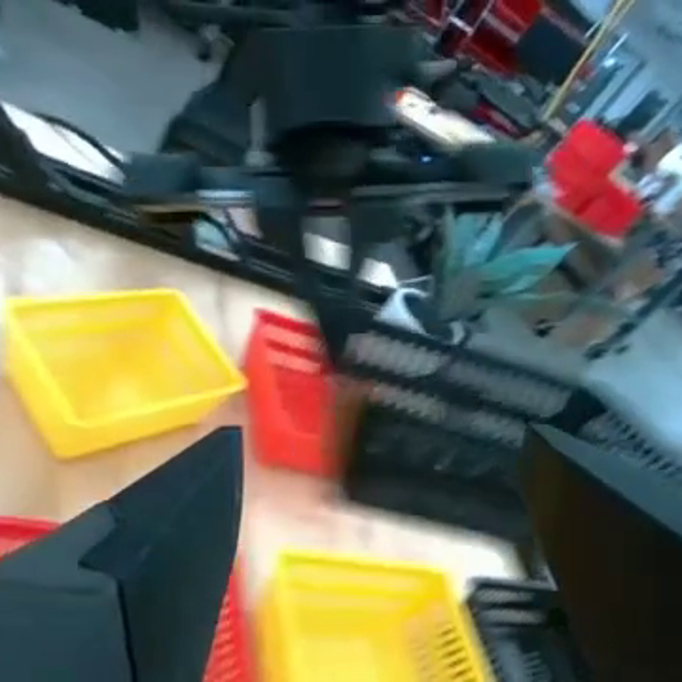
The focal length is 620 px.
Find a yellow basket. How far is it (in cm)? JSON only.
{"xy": [116, 366], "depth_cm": 50.4}
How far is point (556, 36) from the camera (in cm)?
367.5
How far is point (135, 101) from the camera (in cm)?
284.8
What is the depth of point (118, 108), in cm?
270.6
